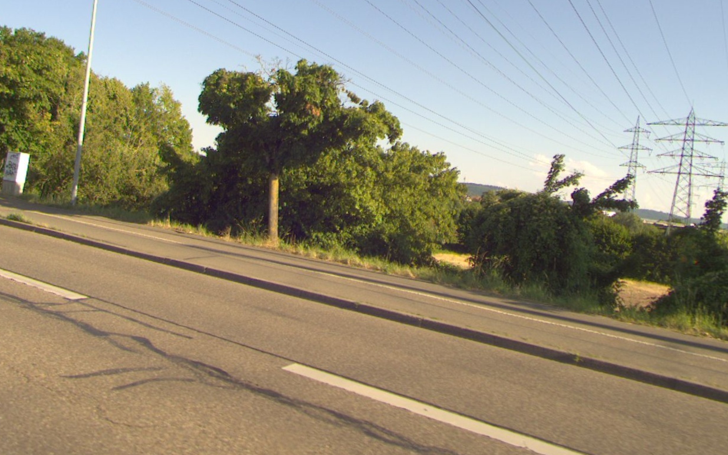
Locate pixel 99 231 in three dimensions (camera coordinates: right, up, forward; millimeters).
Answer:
(-6021, -83, 12961)

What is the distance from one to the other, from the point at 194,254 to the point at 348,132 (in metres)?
4.20

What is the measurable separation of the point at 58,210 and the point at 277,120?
763cm

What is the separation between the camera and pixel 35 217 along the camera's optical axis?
13973 millimetres

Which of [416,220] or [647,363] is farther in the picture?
[416,220]

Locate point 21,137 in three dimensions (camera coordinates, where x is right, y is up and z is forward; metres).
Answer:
(-12.31, 3.09, 20.14)

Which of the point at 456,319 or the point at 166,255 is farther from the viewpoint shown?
the point at 166,255

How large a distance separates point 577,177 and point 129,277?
417 inches

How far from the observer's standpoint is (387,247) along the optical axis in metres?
16.4

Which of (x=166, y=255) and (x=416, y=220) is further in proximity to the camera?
(x=416, y=220)

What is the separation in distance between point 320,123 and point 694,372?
29.6 feet

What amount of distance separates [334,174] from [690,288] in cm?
901

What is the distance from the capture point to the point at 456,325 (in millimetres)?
7947

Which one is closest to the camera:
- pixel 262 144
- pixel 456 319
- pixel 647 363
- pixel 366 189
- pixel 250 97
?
pixel 647 363

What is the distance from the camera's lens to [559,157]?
48.3 ft

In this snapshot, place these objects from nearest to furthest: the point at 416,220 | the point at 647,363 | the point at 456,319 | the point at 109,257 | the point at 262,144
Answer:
the point at 647,363 → the point at 456,319 → the point at 109,257 → the point at 262,144 → the point at 416,220

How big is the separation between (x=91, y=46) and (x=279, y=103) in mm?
7942

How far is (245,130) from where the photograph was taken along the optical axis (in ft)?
47.7

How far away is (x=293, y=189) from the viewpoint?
1547 centimetres

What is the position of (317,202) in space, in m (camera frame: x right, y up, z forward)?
(-1.29, 0.66, 15.78)

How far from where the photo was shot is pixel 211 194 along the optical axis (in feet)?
55.6

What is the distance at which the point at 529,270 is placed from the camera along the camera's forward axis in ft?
46.2

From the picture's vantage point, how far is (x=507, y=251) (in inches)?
570
